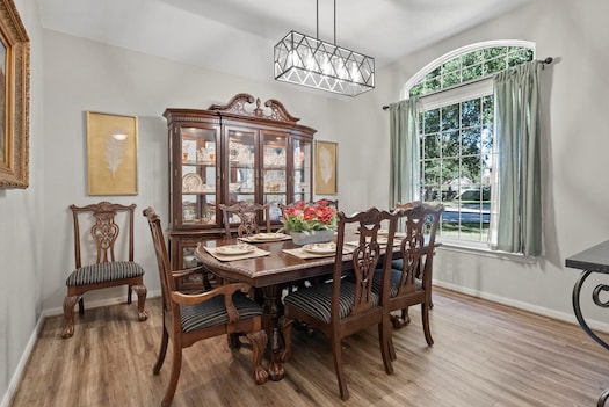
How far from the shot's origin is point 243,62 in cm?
387

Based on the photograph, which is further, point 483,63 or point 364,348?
point 483,63

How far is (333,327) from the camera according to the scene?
5.97 feet

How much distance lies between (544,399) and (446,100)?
3.04 meters

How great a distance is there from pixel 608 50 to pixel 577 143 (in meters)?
0.75

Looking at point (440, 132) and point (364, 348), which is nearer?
point (364, 348)

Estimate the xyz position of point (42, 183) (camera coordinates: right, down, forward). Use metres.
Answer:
(-2.37, -0.18, 2.92)

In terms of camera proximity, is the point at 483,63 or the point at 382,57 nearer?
the point at 483,63

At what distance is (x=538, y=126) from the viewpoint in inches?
111

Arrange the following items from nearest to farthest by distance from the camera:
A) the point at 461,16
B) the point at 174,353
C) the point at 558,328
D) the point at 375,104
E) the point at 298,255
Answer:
the point at 174,353
the point at 298,255
the point at 558,328
the point at 461,16
the point at 375,104

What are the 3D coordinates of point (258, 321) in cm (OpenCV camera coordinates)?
(-28, 71, 195)

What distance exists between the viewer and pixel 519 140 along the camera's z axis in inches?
115

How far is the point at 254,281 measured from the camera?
171cm

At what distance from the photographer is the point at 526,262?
9.85 feet

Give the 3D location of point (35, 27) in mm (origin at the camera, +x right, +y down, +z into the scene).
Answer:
(-2159, -1421, 2541)

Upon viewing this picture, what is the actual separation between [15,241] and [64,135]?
1517 mm

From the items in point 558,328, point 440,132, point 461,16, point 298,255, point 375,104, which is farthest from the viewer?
point 375,104

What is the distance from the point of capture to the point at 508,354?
2241 millimetres

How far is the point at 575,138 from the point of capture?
2.64 meters

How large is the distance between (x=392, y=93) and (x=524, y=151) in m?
1.94

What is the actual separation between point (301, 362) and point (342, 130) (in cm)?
369

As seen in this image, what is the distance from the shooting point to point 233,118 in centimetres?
353

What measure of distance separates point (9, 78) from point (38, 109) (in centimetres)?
137
